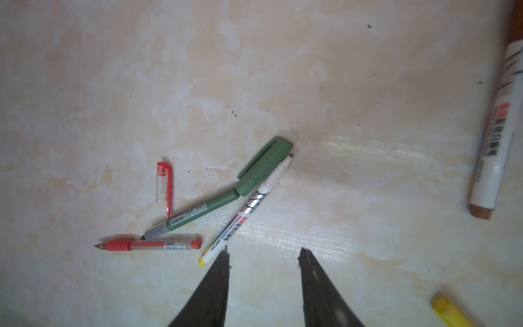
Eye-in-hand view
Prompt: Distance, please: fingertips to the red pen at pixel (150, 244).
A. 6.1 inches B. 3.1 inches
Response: A.

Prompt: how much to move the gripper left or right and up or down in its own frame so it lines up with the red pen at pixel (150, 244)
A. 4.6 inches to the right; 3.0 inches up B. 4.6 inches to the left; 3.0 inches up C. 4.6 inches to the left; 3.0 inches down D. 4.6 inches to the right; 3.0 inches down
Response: C.

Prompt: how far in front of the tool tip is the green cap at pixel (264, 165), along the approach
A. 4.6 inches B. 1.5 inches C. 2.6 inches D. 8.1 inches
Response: C.

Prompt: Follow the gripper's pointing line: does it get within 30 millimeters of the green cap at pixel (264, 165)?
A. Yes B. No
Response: A.

